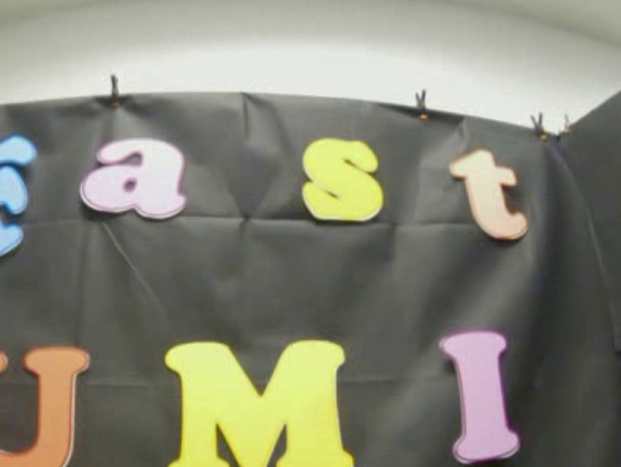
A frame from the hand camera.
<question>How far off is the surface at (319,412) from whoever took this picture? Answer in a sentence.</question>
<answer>Relative to the camera, the surface at (319,412) sits at a depth of 35.5 inches.</answer>
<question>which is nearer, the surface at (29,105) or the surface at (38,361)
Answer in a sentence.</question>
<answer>Comparing the surface at (29,105) with the surface at (38,361), the nearer to the camera is the surface at (38,361).</answer>
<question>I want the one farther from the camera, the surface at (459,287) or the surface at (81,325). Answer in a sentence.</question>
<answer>Given the surface at (459,287) and the surface at (81,325), the farther one from the lens is the surface at (459,287).</answer>
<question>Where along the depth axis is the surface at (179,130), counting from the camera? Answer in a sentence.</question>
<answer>Measured from the camera, the surface at (179,130) is 46.8 inches away.</answer>
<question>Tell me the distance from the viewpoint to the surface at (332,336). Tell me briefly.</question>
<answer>The scene depth at the surface at (332,336) is 39.5 inches.</answer>
